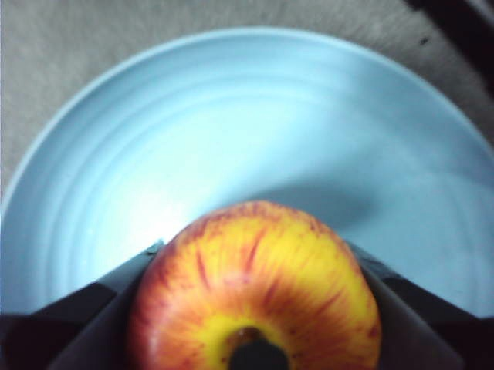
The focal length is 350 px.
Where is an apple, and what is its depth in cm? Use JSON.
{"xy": [256, 270], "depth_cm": 7.7}
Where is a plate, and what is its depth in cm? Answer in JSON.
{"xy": [302, 119], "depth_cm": 14.2}
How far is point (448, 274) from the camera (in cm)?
13.7
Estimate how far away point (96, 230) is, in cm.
14.6
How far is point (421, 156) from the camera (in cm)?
13.4
